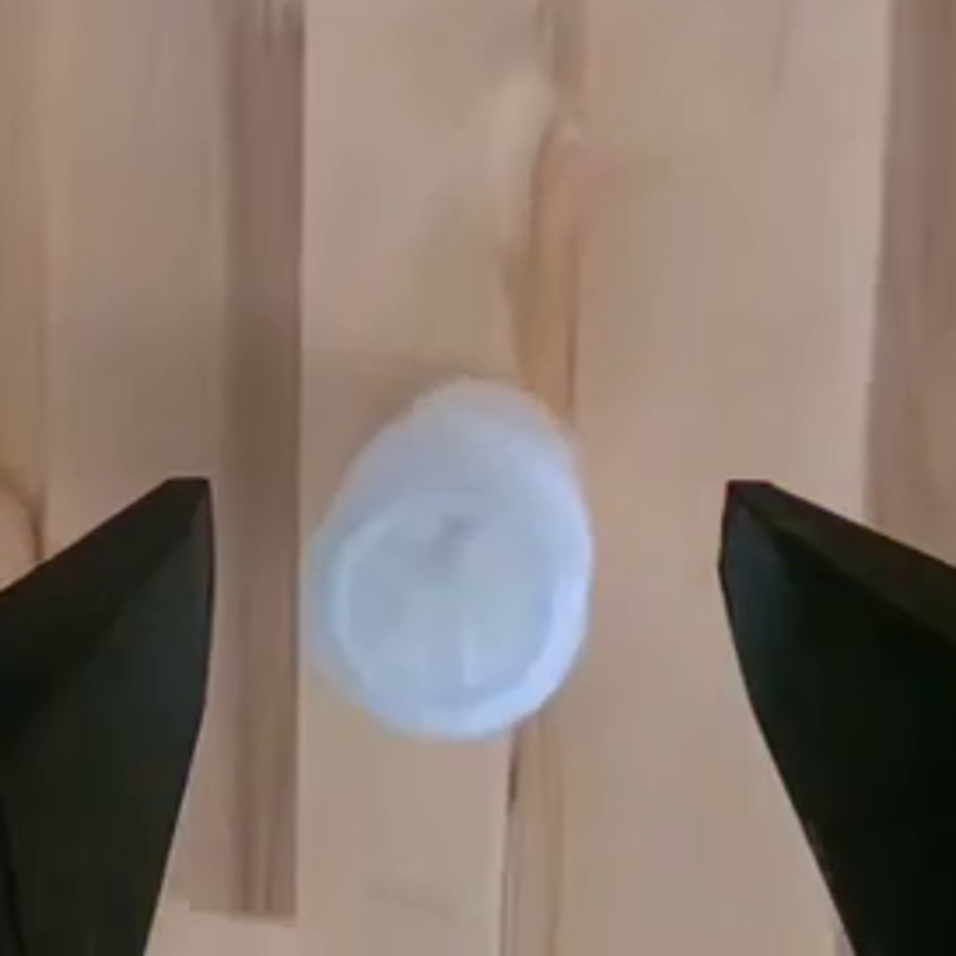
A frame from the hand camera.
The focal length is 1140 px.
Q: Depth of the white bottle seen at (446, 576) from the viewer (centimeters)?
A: Roughly 12.6 centimeters.
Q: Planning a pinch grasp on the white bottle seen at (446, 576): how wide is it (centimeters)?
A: Roughly 3.2 centimeters.
